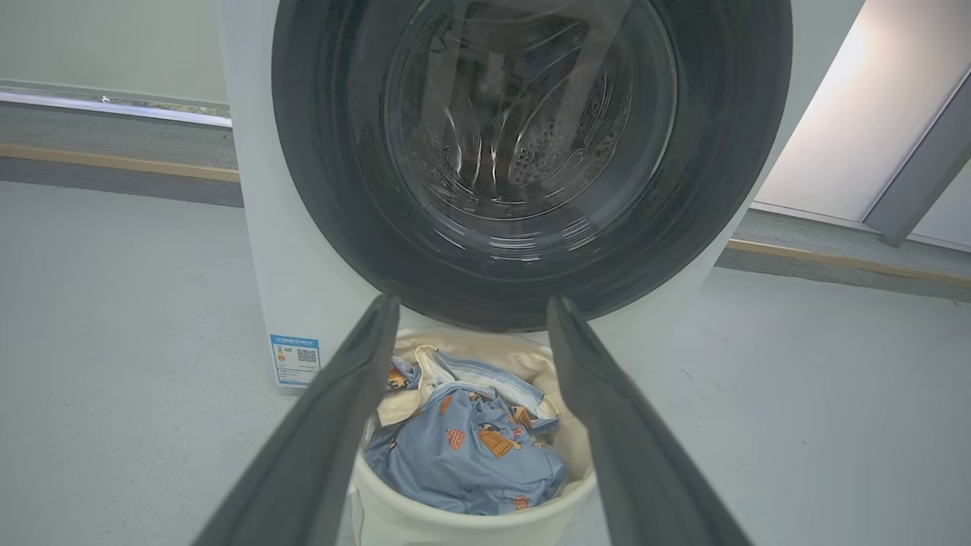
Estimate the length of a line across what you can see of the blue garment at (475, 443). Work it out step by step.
Actual size ≈ 17.5 cm
Endpoints: (416, 414), (560, 486)
Apparent size = √((560 − 416)² + (486 − 414)²) = 161 px
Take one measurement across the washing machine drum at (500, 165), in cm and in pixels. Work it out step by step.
Actual size ≈ 48.0 cm
Endpoints: (288, 165), (762, 165)
Apparent size = 762 − 288 = 474 px
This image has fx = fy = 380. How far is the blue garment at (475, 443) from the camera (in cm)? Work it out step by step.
Distance from the camera = focal length × actual size / apparent size = 380 × 17.5 / 161 = 41.3 cm
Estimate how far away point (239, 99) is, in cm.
36.4
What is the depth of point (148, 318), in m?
0.71
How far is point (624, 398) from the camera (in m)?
0.07
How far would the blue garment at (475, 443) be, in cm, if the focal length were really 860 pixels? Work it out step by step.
Distance from the camera = focal length × actual size / apparent size = 860 × 17.5 / 161 = 93.5 cm
